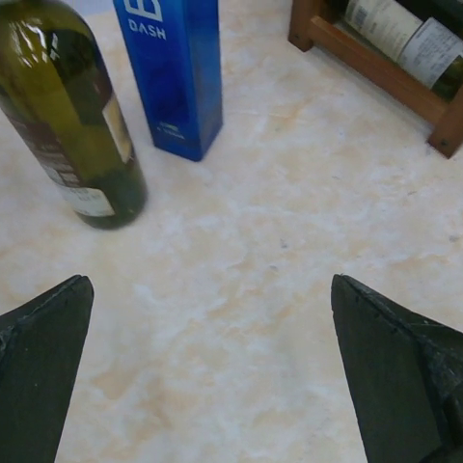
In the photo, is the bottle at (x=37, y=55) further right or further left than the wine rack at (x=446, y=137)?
left
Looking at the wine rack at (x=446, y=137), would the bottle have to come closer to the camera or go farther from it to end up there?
farther
